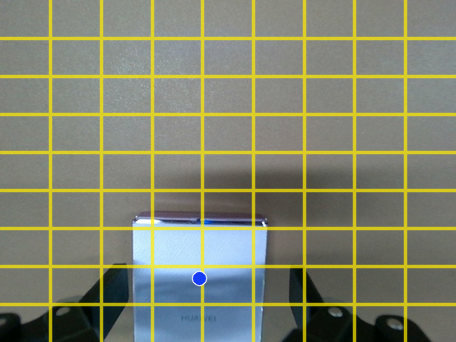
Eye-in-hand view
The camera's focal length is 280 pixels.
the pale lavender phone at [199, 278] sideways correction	Left: 0.6 centimeters.
